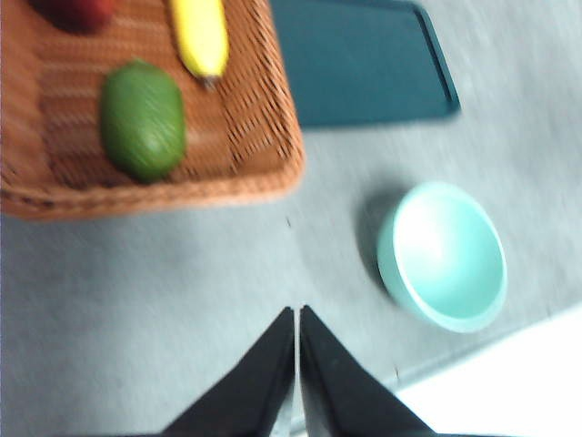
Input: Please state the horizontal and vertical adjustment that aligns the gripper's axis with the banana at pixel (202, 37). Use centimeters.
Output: Left by 7.4 cm; up by 9.0 cm.
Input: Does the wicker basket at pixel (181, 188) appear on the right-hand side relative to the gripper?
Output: No.
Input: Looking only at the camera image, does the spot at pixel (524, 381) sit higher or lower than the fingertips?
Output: Lower.
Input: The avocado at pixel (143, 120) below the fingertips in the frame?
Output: No.
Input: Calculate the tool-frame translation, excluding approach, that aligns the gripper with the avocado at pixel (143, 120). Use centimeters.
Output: Left by 9.8 cm; up by 3.8 cm.
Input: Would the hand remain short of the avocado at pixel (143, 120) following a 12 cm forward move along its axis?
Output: Yes.
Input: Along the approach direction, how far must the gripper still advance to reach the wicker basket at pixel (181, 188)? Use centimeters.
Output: 14.8 cm.
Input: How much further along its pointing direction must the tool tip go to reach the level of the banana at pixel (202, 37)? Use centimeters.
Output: 23.9 cm.
